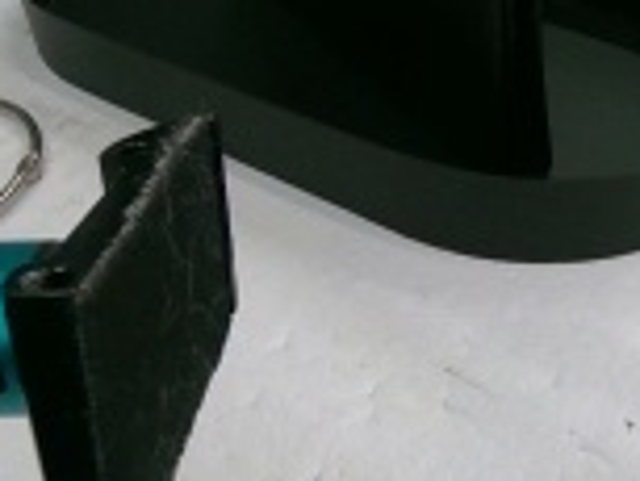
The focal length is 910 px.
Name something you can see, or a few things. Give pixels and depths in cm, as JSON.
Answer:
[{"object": "tray", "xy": [391, 165], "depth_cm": 24.8}]

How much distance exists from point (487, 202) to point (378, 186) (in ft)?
0.108

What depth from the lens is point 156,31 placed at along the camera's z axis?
14.67 inches

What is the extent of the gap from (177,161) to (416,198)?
15.6 centimetres

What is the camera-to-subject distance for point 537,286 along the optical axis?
0.241m

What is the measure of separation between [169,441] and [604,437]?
0.448 feet

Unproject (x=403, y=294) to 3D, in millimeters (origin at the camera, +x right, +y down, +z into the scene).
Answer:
(23, 15, 245)

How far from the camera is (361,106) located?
1.045 ft

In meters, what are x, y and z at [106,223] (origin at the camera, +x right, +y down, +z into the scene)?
(-0.019, -0.002, 0.088)

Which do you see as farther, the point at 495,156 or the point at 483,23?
the point at 495,156

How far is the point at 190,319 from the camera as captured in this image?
0.332 feet

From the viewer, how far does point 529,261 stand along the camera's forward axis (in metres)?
0.248

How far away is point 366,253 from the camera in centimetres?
26.0

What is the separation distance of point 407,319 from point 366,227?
0.040 meters

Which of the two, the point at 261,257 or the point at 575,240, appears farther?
the point at 261,257

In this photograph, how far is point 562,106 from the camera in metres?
0.306

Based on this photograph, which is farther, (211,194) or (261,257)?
(261,257)

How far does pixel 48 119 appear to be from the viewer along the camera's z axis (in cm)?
33.0
